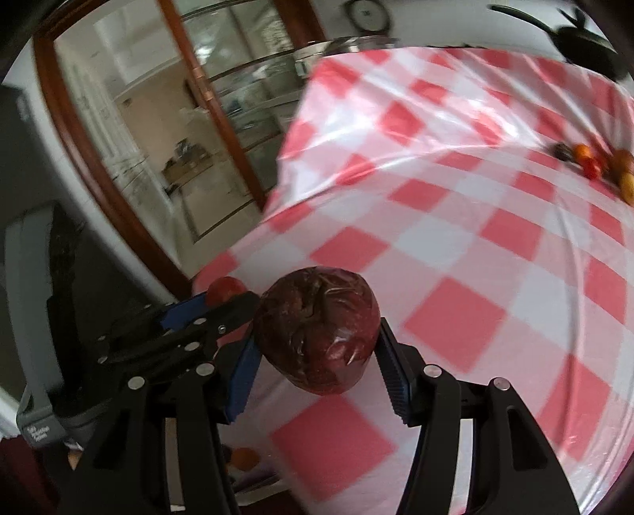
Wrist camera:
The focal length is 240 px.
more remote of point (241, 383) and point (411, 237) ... point (411, 237)
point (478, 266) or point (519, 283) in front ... point (519, 283)
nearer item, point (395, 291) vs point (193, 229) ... point (395, 291)
